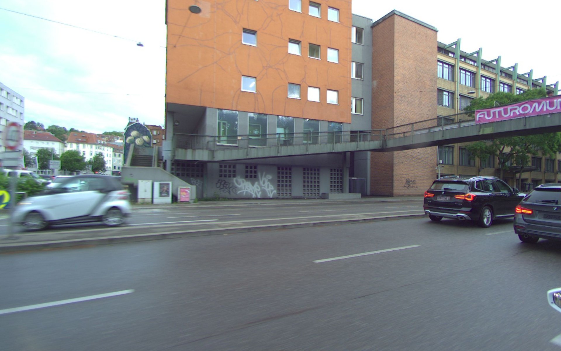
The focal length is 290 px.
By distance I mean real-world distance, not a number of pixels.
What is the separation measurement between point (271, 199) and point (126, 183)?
14292 mm

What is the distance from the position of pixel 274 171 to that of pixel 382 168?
43.3 ft

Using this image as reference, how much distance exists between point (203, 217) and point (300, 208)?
208 inches

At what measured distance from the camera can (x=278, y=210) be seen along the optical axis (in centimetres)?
1369

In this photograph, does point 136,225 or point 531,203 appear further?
point 136,225

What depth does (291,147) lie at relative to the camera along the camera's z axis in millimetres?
22966

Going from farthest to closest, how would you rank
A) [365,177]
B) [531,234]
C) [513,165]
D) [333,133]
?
[513,165], [365,177], [333,133], [531,234]

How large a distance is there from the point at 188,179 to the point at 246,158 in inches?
202

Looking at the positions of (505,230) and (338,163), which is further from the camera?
(338,163)

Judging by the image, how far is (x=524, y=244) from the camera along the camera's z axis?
19.5 ft

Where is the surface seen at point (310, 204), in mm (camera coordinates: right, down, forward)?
(1784, 1634, 18275)

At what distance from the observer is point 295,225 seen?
8.58 m

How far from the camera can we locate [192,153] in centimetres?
2003

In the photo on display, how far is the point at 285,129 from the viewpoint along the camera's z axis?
27334 millimetres

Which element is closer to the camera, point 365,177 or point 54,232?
point 54,232

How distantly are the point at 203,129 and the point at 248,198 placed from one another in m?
6.74

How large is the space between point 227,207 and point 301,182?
12779 mm

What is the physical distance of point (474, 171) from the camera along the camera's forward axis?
4689cm

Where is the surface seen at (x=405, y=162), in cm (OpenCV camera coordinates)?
(1364, -161, 3185)

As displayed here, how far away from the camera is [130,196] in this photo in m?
8.89

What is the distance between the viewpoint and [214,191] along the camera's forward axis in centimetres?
2365

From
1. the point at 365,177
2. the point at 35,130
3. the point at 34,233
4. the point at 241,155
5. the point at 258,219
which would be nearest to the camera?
the point at 35,130

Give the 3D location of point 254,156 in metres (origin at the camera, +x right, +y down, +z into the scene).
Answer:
(-2.30, -1.67, 23.78)
